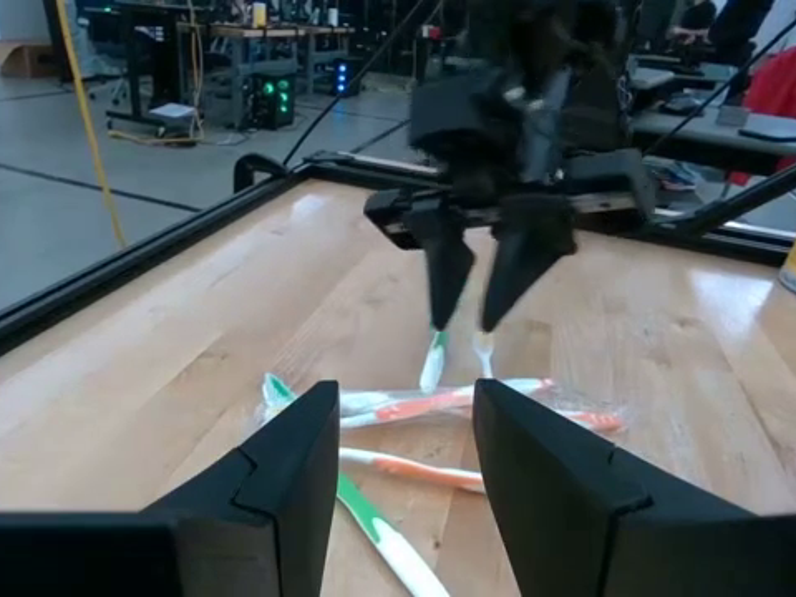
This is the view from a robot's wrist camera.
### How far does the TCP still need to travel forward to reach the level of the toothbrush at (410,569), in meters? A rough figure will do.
0.09 m

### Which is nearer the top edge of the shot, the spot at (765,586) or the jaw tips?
The jaw tips

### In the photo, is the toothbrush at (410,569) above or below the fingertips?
Below

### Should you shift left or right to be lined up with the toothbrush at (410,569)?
Right

